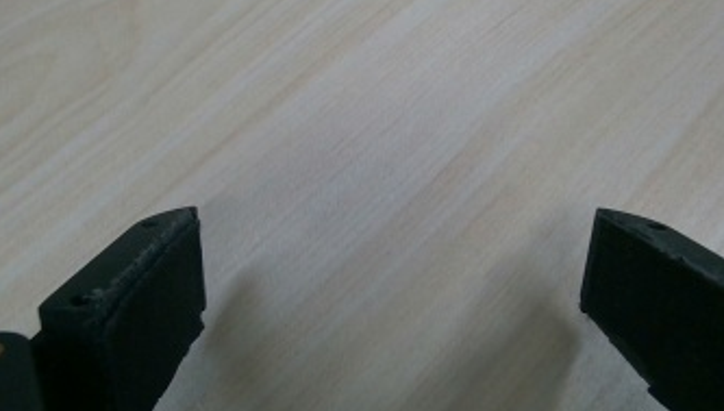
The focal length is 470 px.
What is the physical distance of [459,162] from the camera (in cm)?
12.3

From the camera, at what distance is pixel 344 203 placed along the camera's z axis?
0.119m

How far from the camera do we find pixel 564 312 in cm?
10.8

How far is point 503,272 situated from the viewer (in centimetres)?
11.2

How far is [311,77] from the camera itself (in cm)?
13.3

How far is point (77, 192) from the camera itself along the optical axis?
0.122 m

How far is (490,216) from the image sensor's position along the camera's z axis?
0.117 m

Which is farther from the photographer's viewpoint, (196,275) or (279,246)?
(279,246)

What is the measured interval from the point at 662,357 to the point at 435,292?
46mm

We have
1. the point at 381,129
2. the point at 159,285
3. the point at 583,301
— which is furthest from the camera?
the point at 381,129

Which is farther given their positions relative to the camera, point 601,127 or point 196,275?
point 601,127

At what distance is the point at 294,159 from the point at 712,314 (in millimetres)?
92

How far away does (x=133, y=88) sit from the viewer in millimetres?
133

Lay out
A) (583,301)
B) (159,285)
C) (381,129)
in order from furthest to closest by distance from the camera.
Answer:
(381,129), (583,301), (159,285)

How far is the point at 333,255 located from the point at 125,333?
0.056 metres

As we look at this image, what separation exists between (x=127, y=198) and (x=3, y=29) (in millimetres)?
76

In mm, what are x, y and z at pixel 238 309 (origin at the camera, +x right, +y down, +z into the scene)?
(-29, 24, 110)

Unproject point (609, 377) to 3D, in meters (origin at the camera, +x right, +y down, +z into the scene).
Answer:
(0.054, 0.037, 0.103)

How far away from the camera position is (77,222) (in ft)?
0.388

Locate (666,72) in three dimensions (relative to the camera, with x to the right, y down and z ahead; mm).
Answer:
(85, -37, 132)

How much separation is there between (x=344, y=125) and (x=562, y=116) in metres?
0.058

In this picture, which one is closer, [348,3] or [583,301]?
[583,301]

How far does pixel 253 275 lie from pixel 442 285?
45 millimetres
